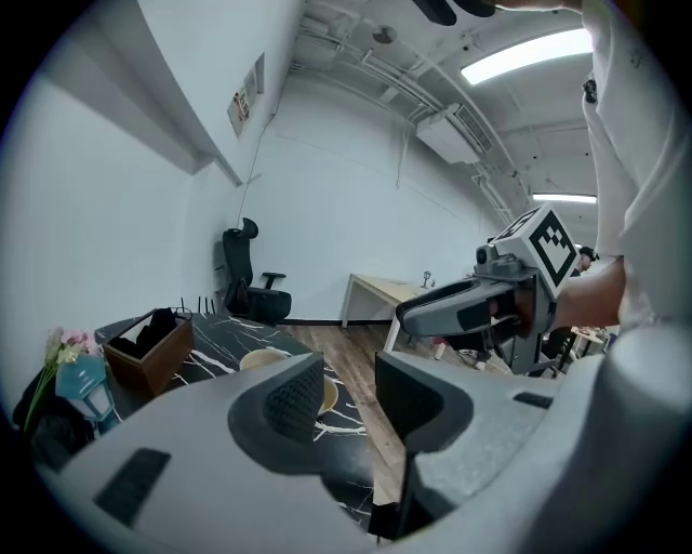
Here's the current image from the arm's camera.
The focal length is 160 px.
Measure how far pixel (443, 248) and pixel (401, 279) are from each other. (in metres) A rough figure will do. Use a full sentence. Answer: The distance separating pixel (443, 248) and pixel (401, 279) is roughly 1.2 metres.
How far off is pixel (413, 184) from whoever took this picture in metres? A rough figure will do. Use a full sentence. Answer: By my estimate, pixel (413, 184) is 2.2 metres from the camera.
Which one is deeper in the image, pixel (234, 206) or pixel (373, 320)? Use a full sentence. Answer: Of pixel (373, 320) and pixel (234, 206), the more remote from the camera is pixel (373, 320).
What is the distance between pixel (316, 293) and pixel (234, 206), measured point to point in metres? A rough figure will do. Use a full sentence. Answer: Pixel (316, 293) and pixel (234, 206) sit about 1.3 metres from each other.
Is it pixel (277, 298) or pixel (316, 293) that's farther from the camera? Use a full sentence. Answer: Of the pair pixel (277, 298) and pixel (316, 293), the one farther out is pixel (316, 293).
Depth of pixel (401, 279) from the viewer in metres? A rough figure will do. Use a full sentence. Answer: The estimated depth of pixel (401, 279) from the camera is 2.5 metres.
